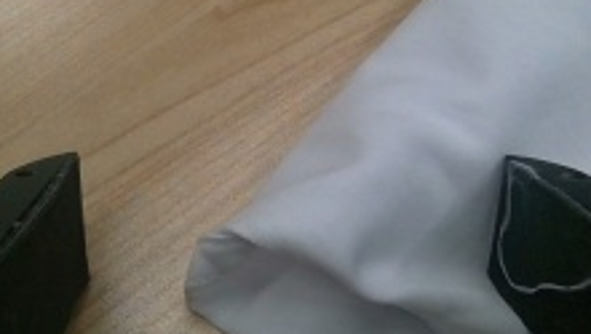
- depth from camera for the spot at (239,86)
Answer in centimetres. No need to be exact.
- 12 centimetres
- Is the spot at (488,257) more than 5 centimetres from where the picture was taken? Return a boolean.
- True
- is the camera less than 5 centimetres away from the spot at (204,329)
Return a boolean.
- False
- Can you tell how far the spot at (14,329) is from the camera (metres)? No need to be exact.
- 0.07 metres
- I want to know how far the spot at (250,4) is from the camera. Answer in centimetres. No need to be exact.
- 14 centimetres
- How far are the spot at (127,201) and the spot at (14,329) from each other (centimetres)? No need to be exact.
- 4 centimetres
